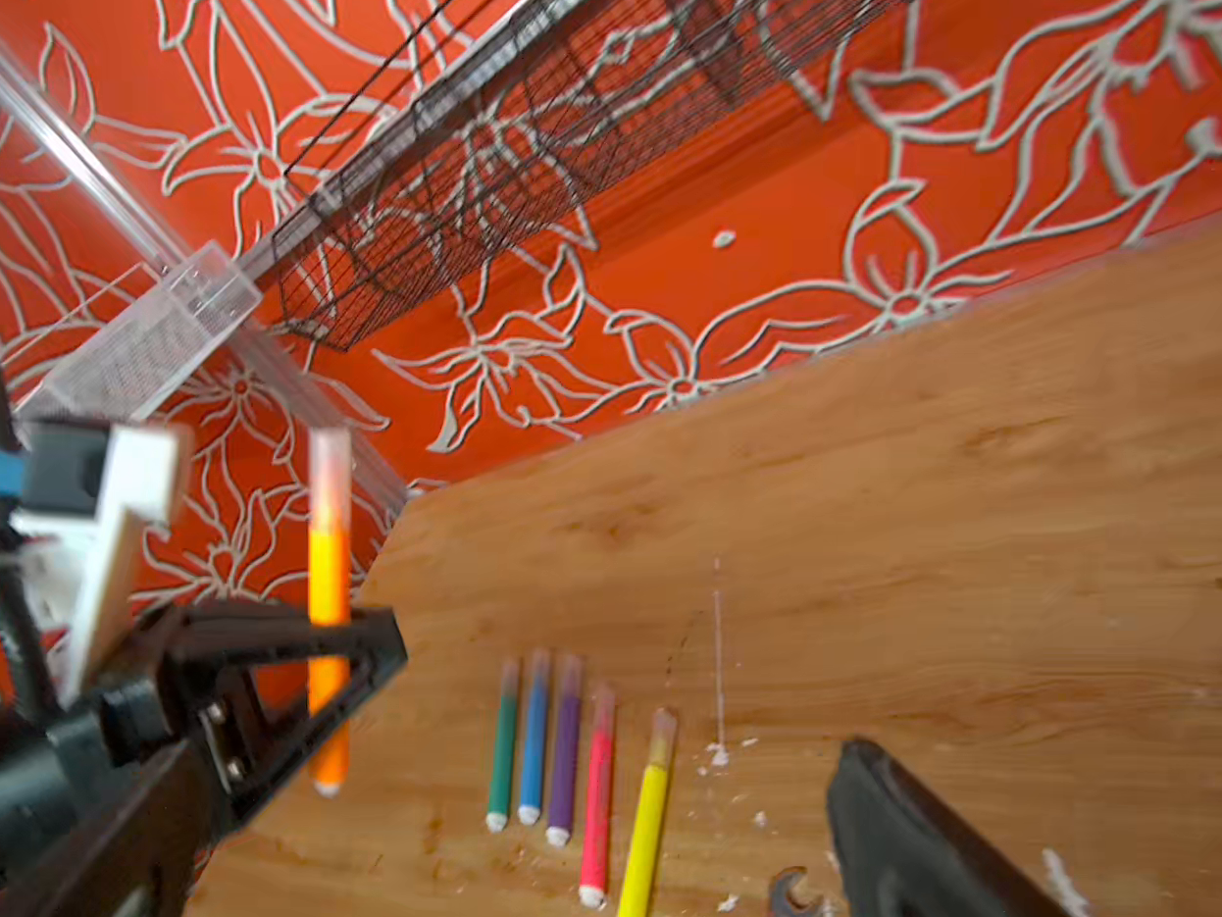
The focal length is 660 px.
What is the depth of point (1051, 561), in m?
0.38
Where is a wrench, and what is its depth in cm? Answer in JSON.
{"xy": [791, 915], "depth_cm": 33.2}
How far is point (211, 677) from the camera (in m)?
0.23
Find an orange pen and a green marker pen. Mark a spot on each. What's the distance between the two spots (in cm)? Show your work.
Orange pen: at (328, 608), depth ≈ 25.4 cm
Green marker pen: at (511, 670), depth ≈ 58.8 cm
Offset across the image ≈ 16.5 cm
Depth offset = 58.8 - 25.4 = 33.4 cm
Straight-line distance = √(offset across the image² + depth offset²) = √(16.5² + 33.4²) = 37.3 cm
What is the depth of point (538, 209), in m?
0.67
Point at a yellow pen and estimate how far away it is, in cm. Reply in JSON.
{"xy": [641, 862], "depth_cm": 39.1}
